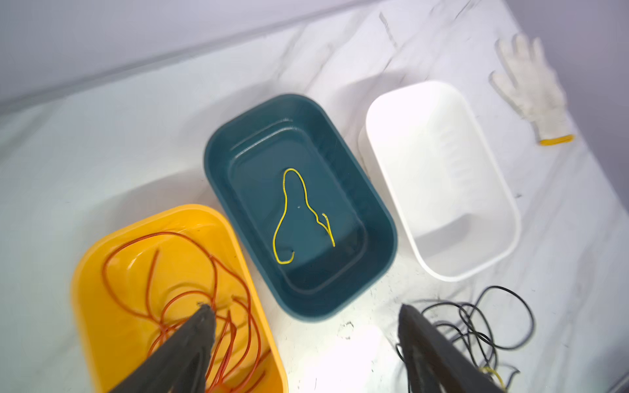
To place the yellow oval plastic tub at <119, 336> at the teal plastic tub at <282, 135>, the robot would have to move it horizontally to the right in the image.
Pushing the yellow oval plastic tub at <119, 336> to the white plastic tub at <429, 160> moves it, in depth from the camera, farther
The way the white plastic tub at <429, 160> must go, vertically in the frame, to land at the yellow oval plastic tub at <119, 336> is down.
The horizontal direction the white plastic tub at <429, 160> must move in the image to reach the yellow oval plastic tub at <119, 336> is left.
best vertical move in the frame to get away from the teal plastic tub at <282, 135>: down
